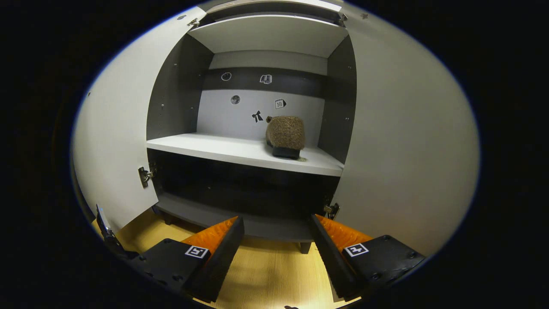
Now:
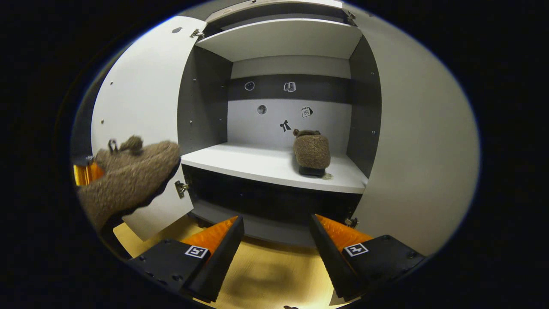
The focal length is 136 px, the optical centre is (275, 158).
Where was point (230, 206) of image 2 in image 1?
[198, 199]
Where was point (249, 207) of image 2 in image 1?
[218, 200]
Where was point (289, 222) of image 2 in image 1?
[262, 215]
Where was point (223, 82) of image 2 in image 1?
[201, 71]
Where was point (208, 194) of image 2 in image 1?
[174, 187]
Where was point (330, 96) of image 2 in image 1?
[304, 90]
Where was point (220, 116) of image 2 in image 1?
[192, 104]
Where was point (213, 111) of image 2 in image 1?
[186, 98]
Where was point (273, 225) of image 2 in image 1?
[245, 218]
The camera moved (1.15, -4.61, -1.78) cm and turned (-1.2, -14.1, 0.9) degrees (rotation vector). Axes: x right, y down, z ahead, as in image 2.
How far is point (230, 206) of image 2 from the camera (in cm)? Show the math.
Same point in image 1: (198, 199)
Lens distortion: too large to triangulate
Depth by eye ≈ 41.0 cm
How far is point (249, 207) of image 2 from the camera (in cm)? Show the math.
Same point in image 1: (218, 200)
Lens distortion: too large to triangulate
Depth by eye ≈ 41.7 cm
